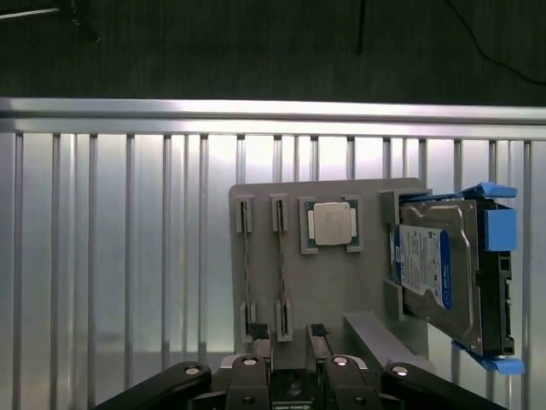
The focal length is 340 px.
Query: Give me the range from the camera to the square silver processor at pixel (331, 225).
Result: 0.343 meters.
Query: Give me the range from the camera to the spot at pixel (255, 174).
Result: 0.364 meters.
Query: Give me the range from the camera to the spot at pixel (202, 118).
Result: 0.369 meters.
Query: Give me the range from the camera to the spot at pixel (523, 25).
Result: 1.270 meters.
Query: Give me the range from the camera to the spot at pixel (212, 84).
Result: 1.210 meters.
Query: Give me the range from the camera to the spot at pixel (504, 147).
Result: 0.372 meters.
